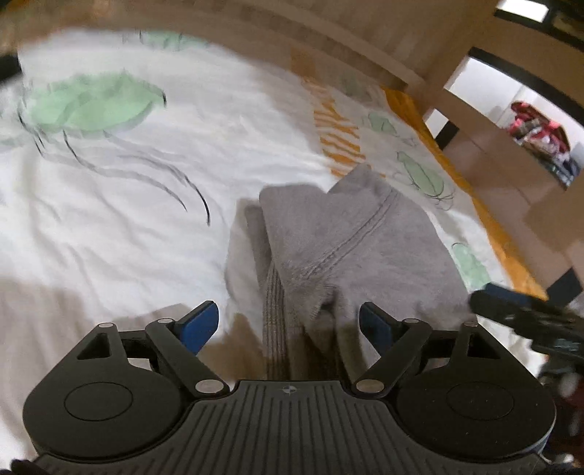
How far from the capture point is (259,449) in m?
0.041

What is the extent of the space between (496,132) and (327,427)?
1.010 metres

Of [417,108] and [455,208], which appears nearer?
[455,208]

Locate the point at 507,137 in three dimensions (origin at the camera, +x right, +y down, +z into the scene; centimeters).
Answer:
(71.5, -34.7, 61.0)

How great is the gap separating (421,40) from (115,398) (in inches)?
55.10

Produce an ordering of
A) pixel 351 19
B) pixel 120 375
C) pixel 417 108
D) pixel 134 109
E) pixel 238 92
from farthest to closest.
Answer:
pixel 417 108
pixel 351 19
pixel 238 92
pixel 134 109
pixel 120 375

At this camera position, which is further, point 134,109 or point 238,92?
point 238,92

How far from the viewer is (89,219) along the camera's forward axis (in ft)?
0.541

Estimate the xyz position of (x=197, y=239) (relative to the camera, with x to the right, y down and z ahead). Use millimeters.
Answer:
(-69, -4, 199)

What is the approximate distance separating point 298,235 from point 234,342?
81 mm

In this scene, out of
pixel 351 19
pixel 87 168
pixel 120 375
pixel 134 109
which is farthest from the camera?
pixel 351 19

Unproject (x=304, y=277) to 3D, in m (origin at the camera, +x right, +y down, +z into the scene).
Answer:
(0.010, 0.019, 0.157)

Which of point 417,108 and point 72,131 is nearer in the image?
point 72,131

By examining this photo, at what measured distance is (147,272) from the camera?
0.528 feet

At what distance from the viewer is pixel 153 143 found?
9.99 inches

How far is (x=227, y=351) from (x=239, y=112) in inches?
14.28

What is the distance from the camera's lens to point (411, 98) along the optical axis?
940mm

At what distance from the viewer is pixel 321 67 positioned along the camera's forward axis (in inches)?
33.33

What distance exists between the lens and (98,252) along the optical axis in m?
0.153

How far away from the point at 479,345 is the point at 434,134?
1130mm

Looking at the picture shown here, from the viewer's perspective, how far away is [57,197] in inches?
6.29

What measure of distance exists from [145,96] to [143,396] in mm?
406

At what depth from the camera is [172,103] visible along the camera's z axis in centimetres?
32.7
